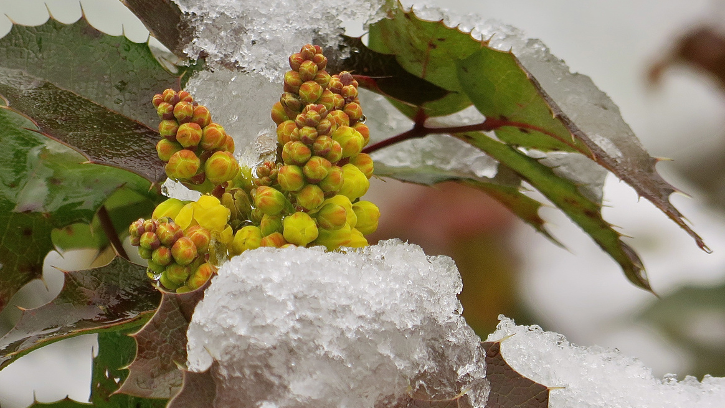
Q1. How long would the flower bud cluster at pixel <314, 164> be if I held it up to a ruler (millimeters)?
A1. 36 mm.

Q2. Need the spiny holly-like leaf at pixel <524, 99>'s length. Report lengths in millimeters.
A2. 85 mm.

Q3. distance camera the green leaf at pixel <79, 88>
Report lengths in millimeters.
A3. 200 mm.

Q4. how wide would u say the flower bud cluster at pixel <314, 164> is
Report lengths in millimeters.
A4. 21 mm.

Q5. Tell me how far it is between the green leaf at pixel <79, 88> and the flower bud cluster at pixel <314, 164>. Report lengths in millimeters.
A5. 61 mm.

